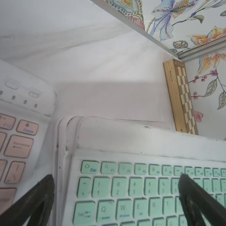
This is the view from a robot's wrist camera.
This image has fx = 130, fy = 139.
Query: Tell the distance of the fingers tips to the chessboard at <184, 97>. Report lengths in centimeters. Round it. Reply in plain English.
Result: 35 centimetres from the fingertips.
